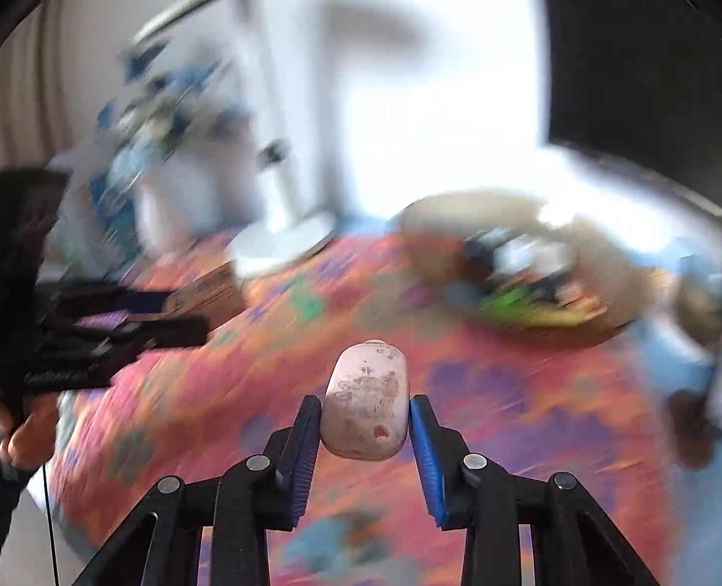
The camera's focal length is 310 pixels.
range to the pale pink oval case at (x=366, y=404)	109mm
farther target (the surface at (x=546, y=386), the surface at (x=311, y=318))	The surface at (x=311, y=318)
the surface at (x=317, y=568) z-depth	123mm
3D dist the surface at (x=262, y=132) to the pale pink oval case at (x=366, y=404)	401mm
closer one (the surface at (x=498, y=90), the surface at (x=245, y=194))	The surface at (x=498, y=90)
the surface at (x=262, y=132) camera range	372mm
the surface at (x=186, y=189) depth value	544mm
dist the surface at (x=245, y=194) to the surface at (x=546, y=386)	557mm
